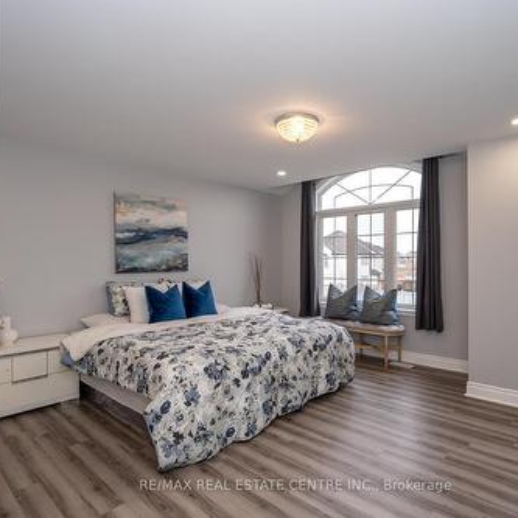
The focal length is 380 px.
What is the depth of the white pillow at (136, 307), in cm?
393.8
